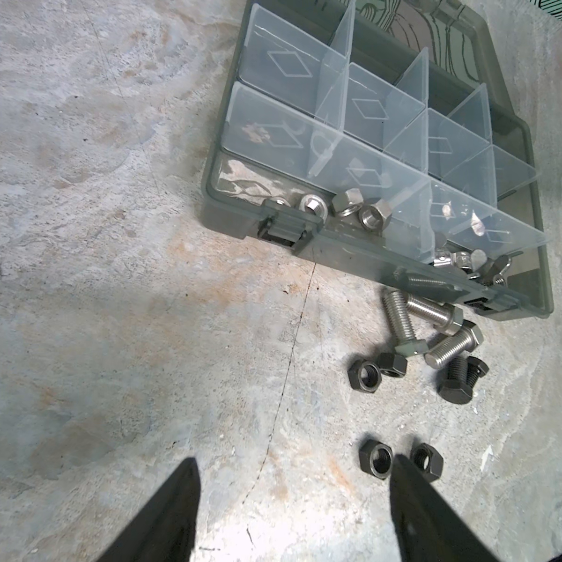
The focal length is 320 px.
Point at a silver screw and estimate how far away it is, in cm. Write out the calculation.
Position in the image: (466, 340)
Opposite edges: (431, 366), (478, 328)
Apparent size = √((478 − 431)² + (366 − 328)²) = 60 px
True size ≈ 5.1 cm
Depth = focal length × true size / apparent size = 320 × 5.1 / 60 = 27.2 cm
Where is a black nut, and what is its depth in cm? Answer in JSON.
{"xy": [425, 455], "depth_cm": 22.7}
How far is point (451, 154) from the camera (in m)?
0.290
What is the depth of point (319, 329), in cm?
23.1
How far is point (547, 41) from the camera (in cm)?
52.4
